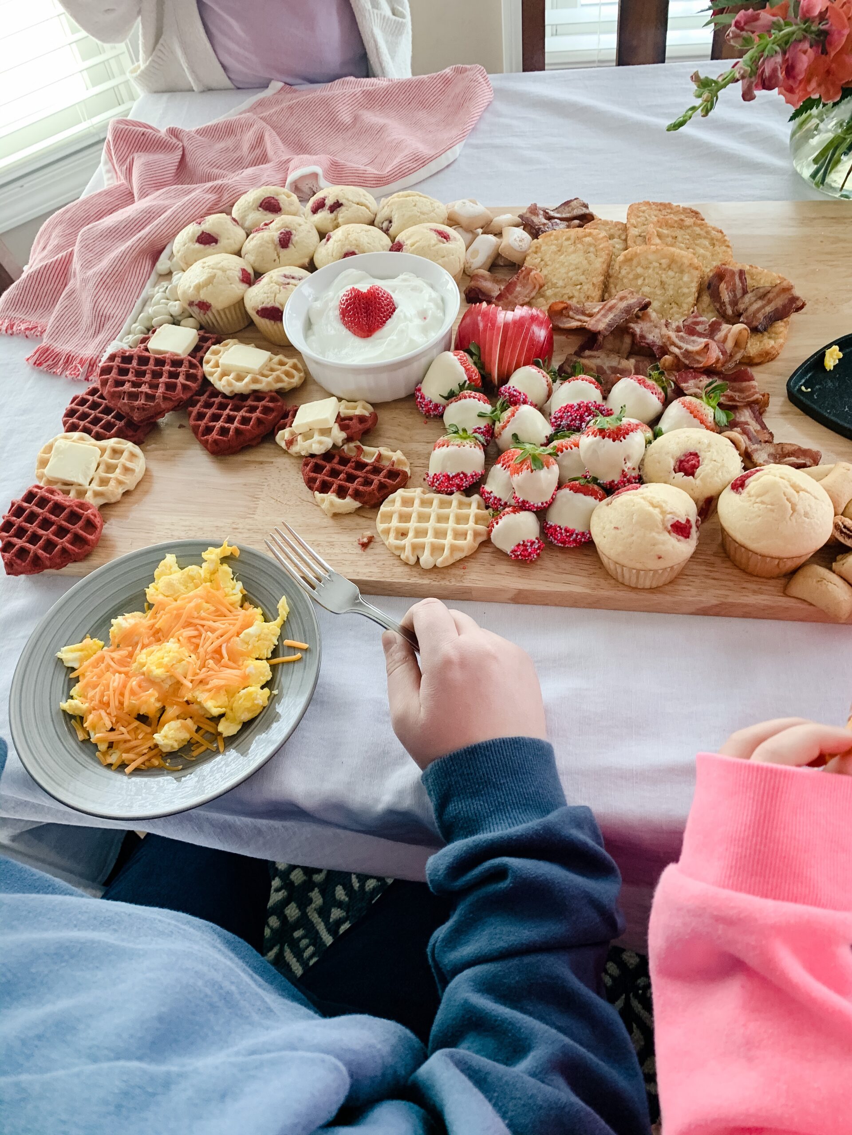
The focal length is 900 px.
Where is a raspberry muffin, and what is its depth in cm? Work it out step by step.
Pixel: (774, 520)
Edges: (724, 547), (825, 491)
Size in pixels = sqrt((825 - 724)^2 + (547 - 491)^2) = 115 px
Actual size: about 7.4 cm
Distance = focal length * actual size / size in pixels = 900 * 7.4 / 115 = 57.9 cm
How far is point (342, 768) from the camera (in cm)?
55.8
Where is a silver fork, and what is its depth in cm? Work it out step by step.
Pixel: (325, 580)
Edges: (268, 537), (416, 649)
Size in pixels = sqrt((416 - 268)^2 + (649 - 537)^2) = 186 px
Actual size: about 12.8 cm
Distance = focal length * actual size / size in pixels = 900 * 12.8 / 186 = 61.9 cm
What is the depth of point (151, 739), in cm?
55.4
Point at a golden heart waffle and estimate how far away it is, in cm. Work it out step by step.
Pixel: (432, 526)
Edges: (376, 525), (487, 528)
Size in pixels = sqrt((487 - 376)^2 + (528 - 525)^2) = 111 px
Actual size: about 8.0 cm
Distance = focal length * actual size / size in pixels = 900 * 8.0 / 111 = 64.9 cm
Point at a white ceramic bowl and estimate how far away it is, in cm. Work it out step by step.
Pixel: (372, 372)
Edges: (307, 365), (452, 279)
Size in pixels = sqrt((452 - 307)^2 + (365 - 279)^2) = 169 px
Actual size: about 13.7 cm
Distance = focal length * actual size / size in pixels = 900 * 13.7 / 169 = 73.0 cm
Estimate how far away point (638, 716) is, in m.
0.556
